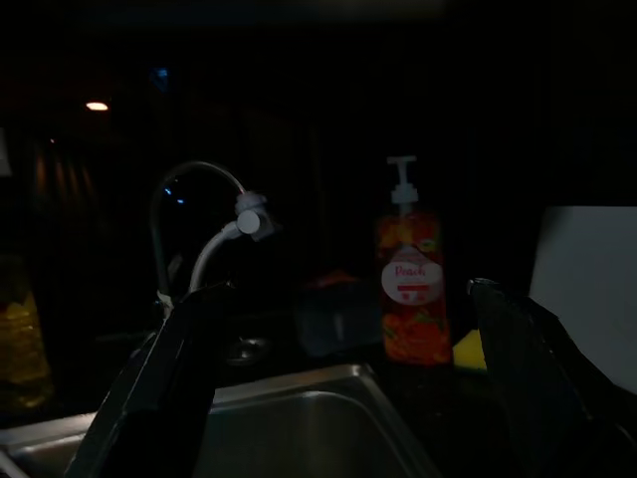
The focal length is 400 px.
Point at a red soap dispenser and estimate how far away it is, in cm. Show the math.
Location: (410, 300)
Edge pixels: (401, 157), (419, 364)
Size in pixels = sqrt((419 - 401)**2 + (364 - 157)**2) = 208 px
Actual size ~ 26.1 cm
Distance = focal length * actual size / size in pixels = 400 * 26.1 / 208 = 50.2 cm
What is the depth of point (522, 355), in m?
0.080
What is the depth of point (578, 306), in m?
0.465
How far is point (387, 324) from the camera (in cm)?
51.8
